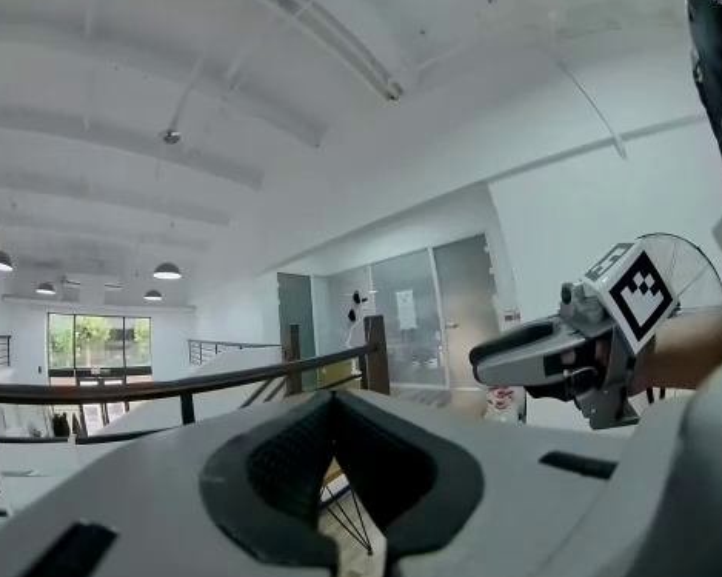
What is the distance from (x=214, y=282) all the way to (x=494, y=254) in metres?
5.818

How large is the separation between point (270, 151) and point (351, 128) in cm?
139.7

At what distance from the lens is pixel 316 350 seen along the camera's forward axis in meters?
5.080

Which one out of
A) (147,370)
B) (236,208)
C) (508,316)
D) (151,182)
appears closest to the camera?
(508,316)

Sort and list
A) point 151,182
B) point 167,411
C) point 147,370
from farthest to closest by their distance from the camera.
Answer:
point 147,370 → point 151,182 → point 167,411

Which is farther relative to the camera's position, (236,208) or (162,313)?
(162,313)

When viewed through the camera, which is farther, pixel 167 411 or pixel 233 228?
pixel 233 228

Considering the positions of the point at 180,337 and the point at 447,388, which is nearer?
the point at 447,388

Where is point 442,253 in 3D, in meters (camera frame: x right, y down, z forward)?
(1.443, -0.614, 4.034)

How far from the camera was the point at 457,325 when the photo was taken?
3.839 m

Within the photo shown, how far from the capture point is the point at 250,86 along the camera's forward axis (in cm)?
189.5

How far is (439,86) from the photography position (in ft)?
6.083

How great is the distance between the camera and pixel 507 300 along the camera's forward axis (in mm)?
2691

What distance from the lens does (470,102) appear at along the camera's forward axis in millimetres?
1693

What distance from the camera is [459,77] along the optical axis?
1717 millimetres

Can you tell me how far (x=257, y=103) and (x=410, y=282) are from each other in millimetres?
3688

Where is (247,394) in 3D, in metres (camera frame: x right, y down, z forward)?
(-1.377, 1.340, 2.541)

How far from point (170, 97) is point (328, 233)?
8.477 feet

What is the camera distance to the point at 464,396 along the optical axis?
3.366m

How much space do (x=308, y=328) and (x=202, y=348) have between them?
326.9cm

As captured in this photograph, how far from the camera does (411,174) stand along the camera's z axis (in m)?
2.086

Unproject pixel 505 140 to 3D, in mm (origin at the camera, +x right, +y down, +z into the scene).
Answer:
(1187, -1153, 1546)

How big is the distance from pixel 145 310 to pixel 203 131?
5.602 meters
